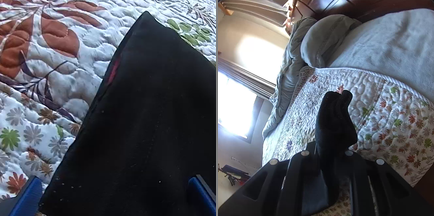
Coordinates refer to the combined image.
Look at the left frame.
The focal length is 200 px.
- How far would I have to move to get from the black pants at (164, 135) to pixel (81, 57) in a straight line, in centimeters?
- About 9.5 cm apart.
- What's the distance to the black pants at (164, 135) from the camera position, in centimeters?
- Roughly 10.4 cm.
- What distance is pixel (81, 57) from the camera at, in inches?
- Somewhere near 6.3 in.
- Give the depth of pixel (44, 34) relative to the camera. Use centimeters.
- Roughly 16.2 cm.
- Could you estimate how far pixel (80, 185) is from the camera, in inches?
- Somewhere near 3.2 in.
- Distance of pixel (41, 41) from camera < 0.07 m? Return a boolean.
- False
